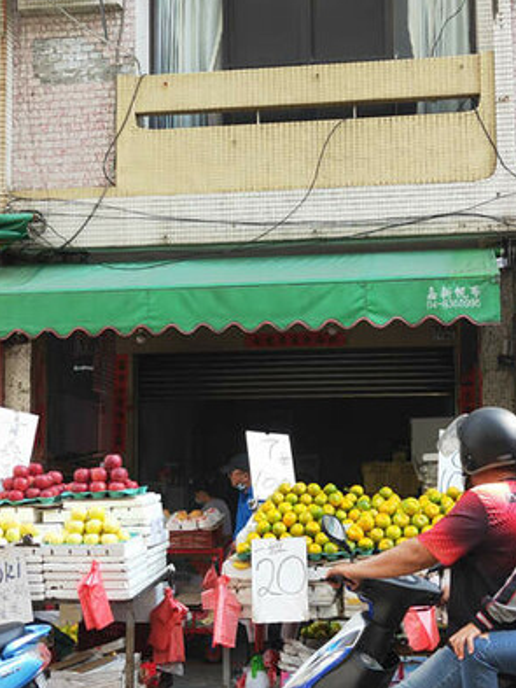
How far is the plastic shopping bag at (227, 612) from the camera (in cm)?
497.7
